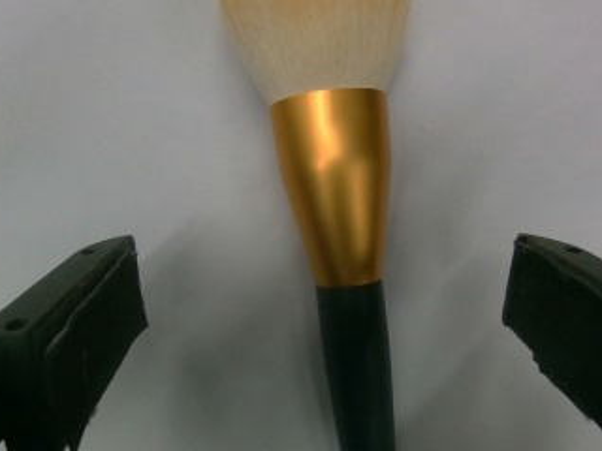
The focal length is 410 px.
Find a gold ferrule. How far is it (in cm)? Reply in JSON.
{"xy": [328, 123], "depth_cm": 9.2}
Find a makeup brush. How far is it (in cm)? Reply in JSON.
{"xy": [316, 46], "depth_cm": 8.8}
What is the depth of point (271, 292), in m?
0.115
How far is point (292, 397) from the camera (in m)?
0.116
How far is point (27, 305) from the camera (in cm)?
6.2
